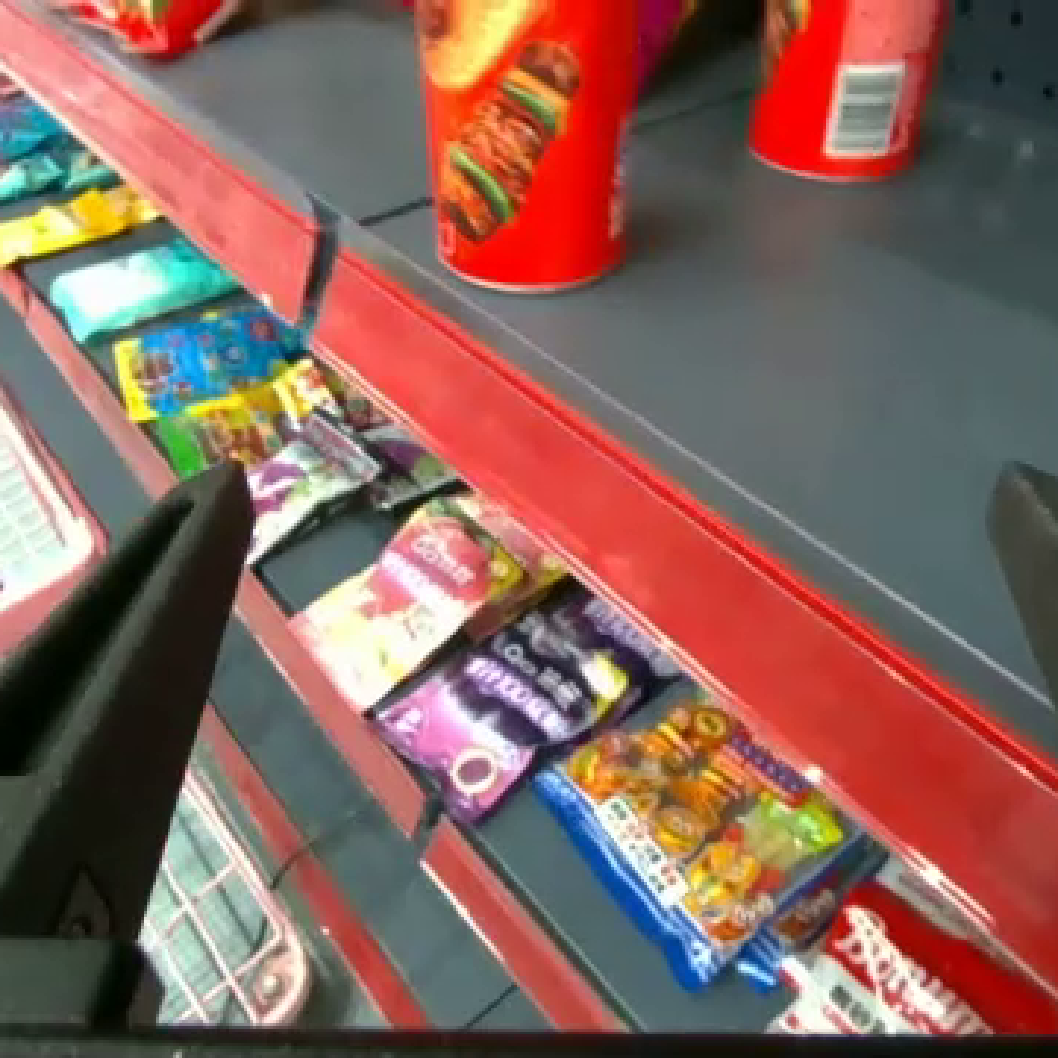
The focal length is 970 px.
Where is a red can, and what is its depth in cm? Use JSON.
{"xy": [527, 60], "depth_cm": 25.4}
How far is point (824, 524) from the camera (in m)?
0.240
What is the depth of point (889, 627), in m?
0.218
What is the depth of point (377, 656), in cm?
72.3
